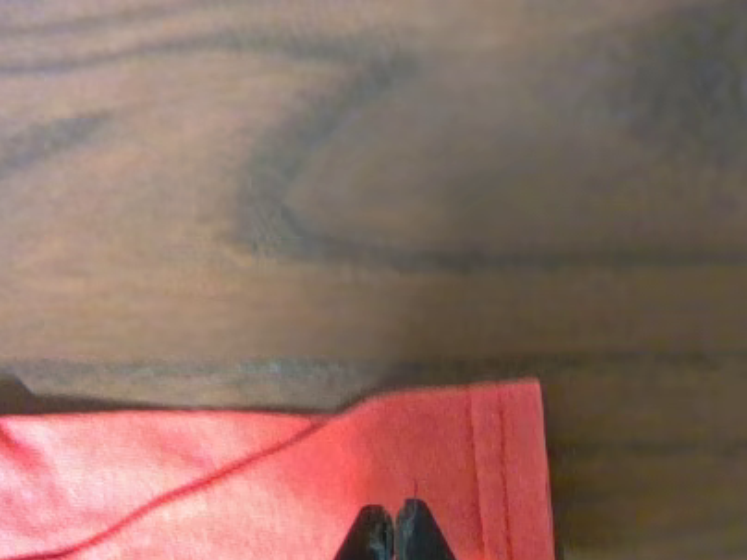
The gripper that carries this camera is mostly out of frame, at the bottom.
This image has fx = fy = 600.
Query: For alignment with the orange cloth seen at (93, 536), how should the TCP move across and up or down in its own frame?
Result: Left by 2.6 inches / down by 0.9 inches.
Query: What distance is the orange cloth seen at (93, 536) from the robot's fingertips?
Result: 2.9 inches.
